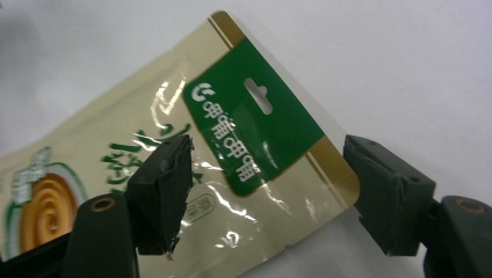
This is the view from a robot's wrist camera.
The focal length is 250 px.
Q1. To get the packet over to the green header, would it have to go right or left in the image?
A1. right

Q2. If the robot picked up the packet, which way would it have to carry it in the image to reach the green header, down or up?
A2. up

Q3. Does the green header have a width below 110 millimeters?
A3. yes

